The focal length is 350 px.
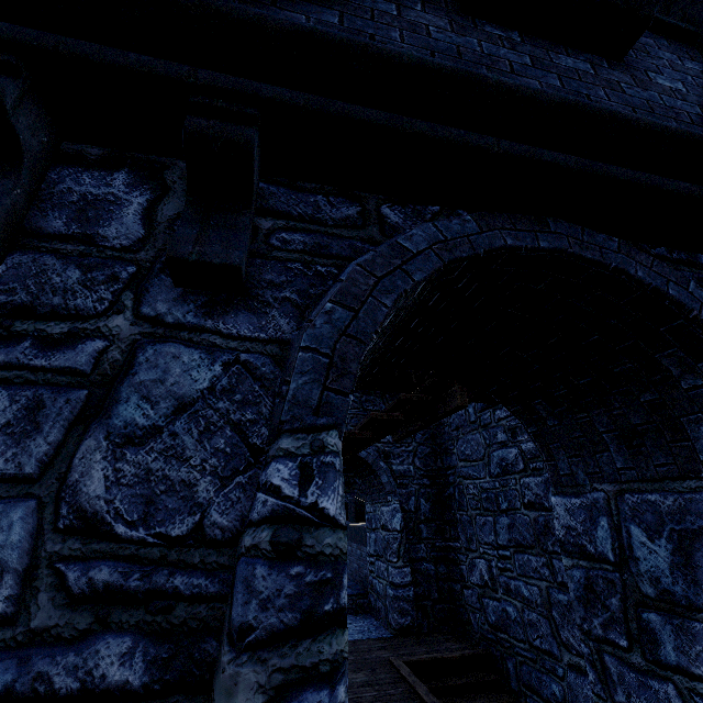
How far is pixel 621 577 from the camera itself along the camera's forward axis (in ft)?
10.1

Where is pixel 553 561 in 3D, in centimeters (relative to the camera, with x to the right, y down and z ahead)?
(332, 346, 579)

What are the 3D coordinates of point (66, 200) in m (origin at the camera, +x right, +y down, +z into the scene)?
(-1.38, -0.73, 1.71)

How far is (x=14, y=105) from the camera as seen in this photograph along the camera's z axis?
151 centimetres

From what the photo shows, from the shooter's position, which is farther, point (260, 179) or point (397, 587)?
point (397, 587)

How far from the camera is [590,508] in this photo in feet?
11.2

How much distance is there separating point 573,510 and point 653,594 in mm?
860

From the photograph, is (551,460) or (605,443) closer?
(605,443)

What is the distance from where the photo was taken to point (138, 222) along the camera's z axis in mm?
1746

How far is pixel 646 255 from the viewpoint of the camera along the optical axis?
2.44m

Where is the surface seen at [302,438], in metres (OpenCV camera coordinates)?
(-0.20, 0.35, 1.41)

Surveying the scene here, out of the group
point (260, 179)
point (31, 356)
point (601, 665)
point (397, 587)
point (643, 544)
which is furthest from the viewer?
point (397, 587)

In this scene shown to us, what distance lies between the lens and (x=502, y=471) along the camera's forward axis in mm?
7215

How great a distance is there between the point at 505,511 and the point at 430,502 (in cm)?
273

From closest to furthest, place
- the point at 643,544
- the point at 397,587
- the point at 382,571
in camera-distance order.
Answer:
the point at 643,544 < the point at 397,587 < the point at 382,571

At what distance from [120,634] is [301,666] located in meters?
0.60

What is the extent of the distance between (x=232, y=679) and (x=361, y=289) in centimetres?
152

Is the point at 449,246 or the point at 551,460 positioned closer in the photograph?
the point at 449,246

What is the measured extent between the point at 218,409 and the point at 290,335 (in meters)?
0.47

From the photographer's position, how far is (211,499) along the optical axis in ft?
4.37

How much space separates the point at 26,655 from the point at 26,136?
2017mm

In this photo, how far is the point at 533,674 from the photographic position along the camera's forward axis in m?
6.00

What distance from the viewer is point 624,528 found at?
3088mm
